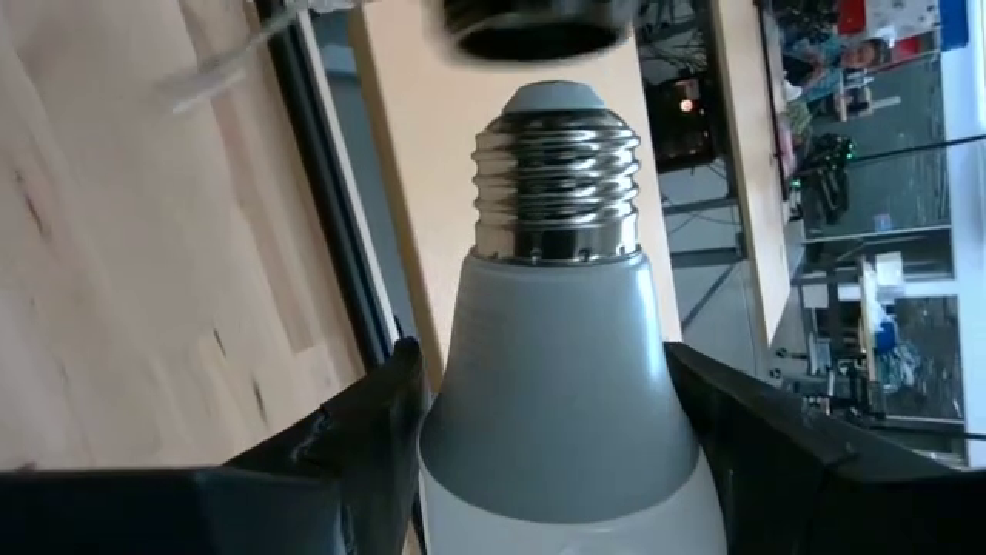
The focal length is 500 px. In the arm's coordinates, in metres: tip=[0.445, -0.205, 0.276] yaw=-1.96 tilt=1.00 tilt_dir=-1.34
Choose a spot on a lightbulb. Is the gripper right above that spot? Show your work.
Lightbulb: pixel (558, 384)
Where the gripper would land: (130, 359)
Gap right in the image: about -0.023 m (measured parallel to the ground, though from here the point appears right of the landing spot)
Gap up in the image: about -0.002 m
Image right, in the arm's axes = (cos(yaw), sin(yaw)) = (cos(-1.96), sin(-1.96)) = (-0.379, -0.925)
Image up, in the arm's axes = (-sin(yaw), cos(yaw)) = (0.925, -0.379)
Move = gap right * image right + gap up * image up = -0.023 * (-0.379, -0.925) + (-0.002) * (0.925, -0.379) = (0.007, 0.022) m
Target = tip + move = (0.445, -0.205) + (0.007, 0.022) = (0.452, -0.183) m
Distance to move = sqrt(0.007^2 + 0.022^2) = 0.023 m
Lined up (within 0.02 m)? 0.023 >= 0.02, so no
